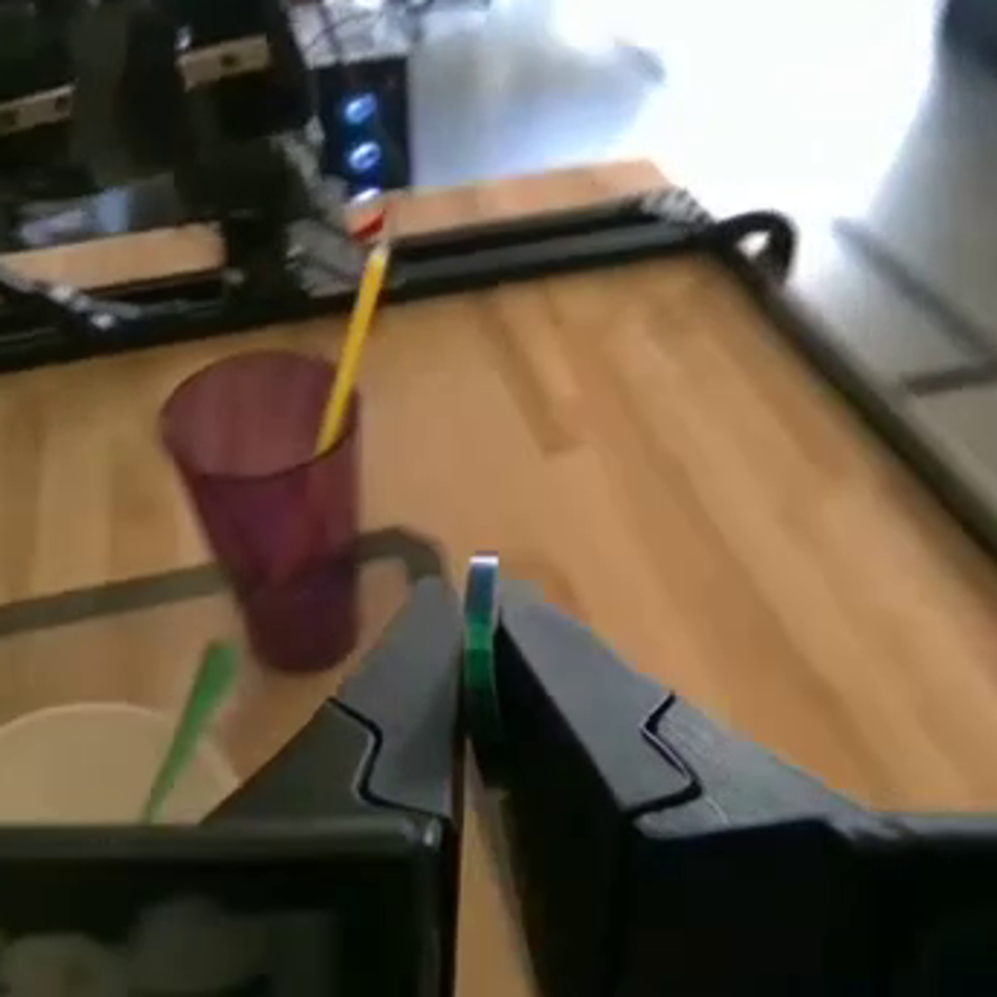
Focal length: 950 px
Measured across, the cup at pixel (273, 491) comes to 71mm.
From where the picture was taken, the cup at pixel (273, 491) is about 394mm away.
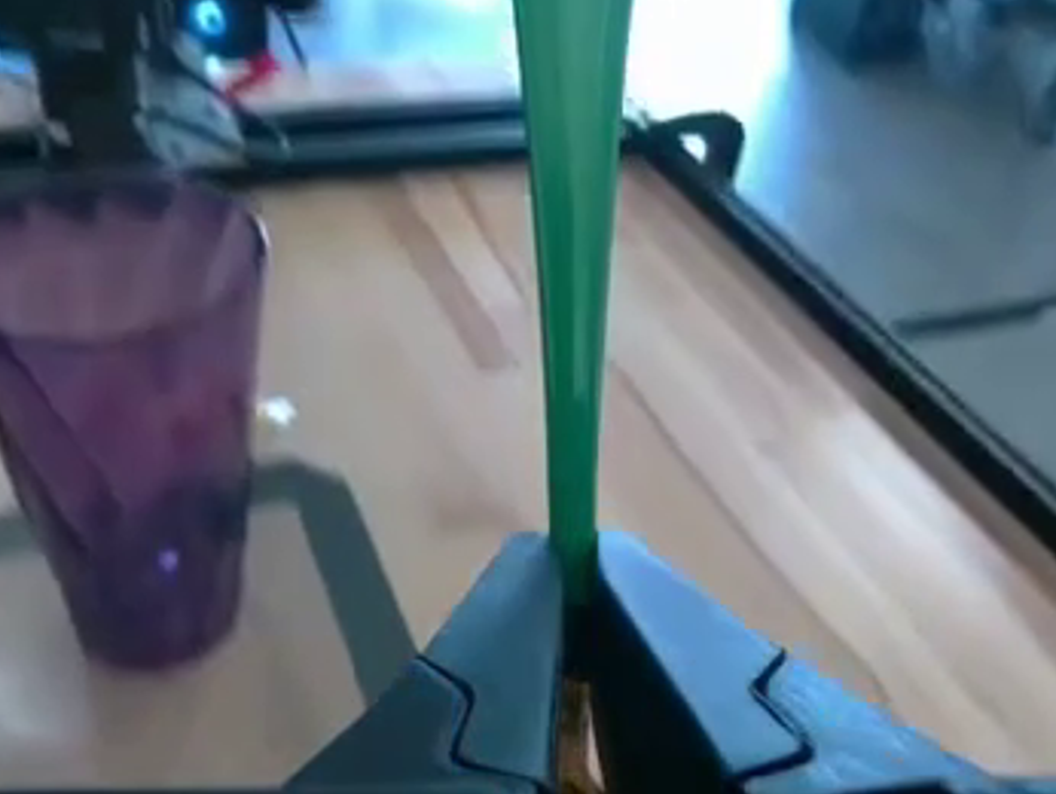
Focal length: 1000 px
Measured across, the purple cup comes to 76mm.
From where the picture was taken, the purple cup is about 311mm away.
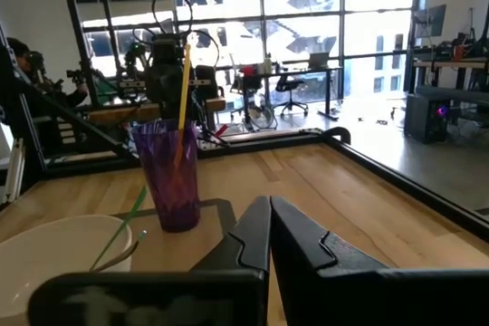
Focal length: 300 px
From where the picture was taken, the cup at pixel (172, 180) is about 407mm away.
